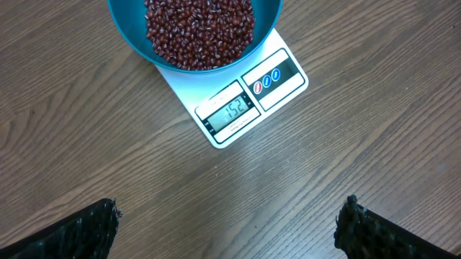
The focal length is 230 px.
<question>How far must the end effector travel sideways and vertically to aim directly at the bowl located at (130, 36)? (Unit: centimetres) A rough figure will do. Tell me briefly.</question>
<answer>Approximately 10 cm to the left and 5 cm up.</answer>
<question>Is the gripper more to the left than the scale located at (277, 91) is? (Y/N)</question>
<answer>Y</answer>
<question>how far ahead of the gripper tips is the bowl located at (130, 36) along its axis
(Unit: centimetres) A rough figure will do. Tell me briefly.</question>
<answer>18 cm from the fingertips.</answer>
